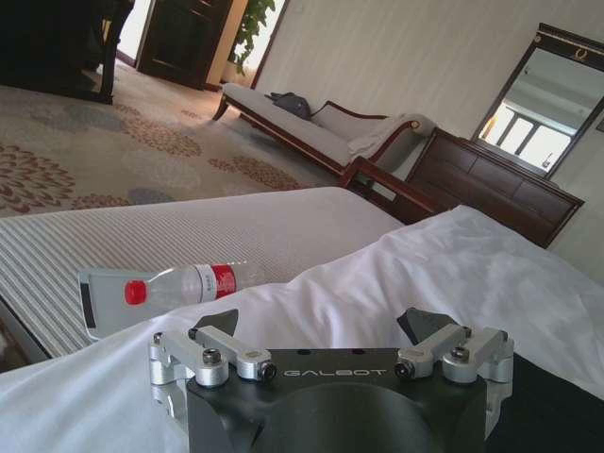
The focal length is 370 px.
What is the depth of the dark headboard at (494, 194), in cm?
258.1
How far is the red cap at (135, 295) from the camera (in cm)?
46.2
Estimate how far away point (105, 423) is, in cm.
18.6
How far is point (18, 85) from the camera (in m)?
2.101
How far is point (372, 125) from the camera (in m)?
3.424
